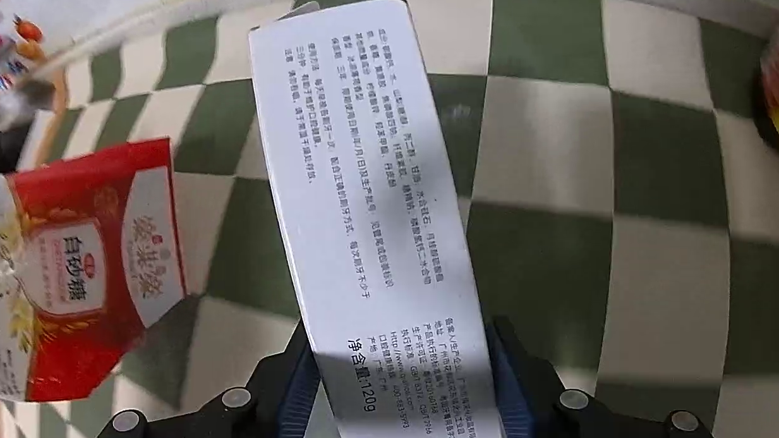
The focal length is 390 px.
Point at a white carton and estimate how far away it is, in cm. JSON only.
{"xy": [362, 186], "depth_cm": 9.6}
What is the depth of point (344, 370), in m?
0.10
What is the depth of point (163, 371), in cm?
21.1
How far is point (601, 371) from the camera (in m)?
0.16
